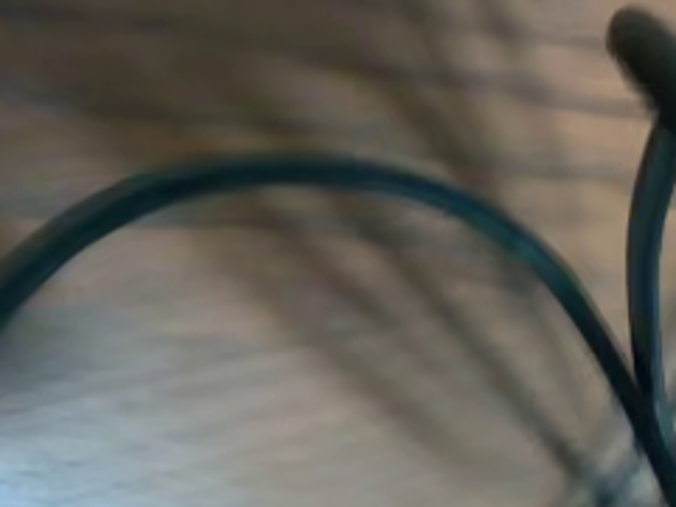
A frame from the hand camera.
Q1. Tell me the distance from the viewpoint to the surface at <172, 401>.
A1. Approx. 0.142 m

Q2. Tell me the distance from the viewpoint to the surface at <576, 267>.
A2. Approx. 0.183 m

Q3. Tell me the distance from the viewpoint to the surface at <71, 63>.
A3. Approx. 0.132 m

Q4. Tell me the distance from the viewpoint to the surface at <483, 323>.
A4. Approx. 0.171 m

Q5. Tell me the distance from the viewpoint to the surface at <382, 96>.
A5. Approx. 0.156 m

